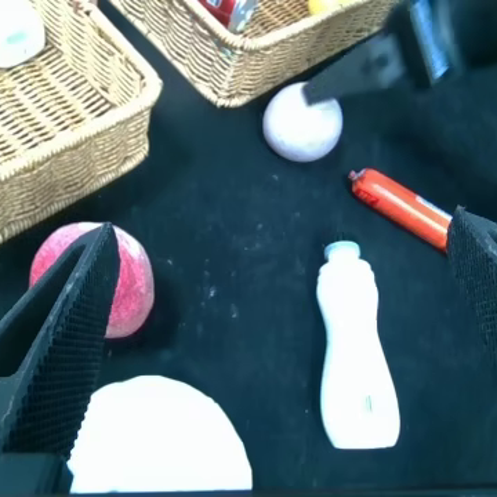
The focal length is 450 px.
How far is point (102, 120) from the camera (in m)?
0.269
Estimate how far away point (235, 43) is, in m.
0.338
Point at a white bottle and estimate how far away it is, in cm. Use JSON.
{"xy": [358, 394], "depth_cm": 26.7}
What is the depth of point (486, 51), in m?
0.246
